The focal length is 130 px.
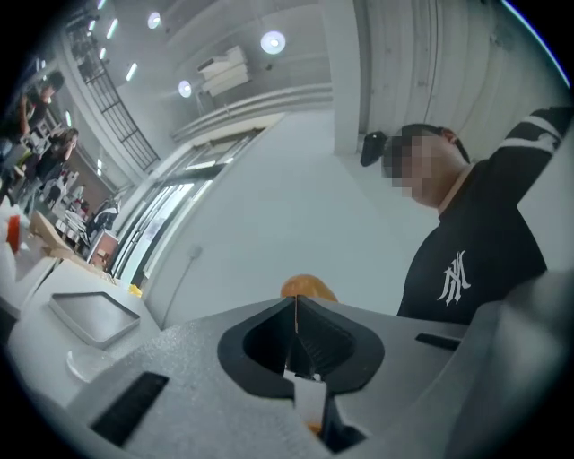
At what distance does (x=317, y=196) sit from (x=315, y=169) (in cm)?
33.1

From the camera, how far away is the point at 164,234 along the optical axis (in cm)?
154.7

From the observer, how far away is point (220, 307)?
60.5 centimetres

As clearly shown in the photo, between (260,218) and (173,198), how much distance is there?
7.927ft

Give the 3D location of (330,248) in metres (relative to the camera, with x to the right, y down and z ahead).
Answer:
(0.208, 0.102, 0.671)

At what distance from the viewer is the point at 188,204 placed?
1826 millimetres

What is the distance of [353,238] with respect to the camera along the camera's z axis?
670 millimetres

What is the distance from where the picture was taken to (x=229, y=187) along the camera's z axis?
118.8 cm

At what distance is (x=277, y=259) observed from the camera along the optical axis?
69.9 cm

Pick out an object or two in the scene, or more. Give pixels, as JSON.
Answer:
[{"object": "food", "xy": [308, 287]}]

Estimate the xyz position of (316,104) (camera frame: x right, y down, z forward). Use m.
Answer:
(0.632, -2.998, 2.540)

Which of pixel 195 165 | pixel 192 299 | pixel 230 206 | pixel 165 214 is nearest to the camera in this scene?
pixel 192 299

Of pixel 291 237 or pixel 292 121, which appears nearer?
pixel 291 237

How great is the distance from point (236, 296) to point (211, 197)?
967mm

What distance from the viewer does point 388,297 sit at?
47.9 centimetres

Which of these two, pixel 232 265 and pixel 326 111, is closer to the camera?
pixel 232 265

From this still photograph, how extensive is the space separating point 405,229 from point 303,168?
0.90 m

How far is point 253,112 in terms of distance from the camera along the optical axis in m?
3.04
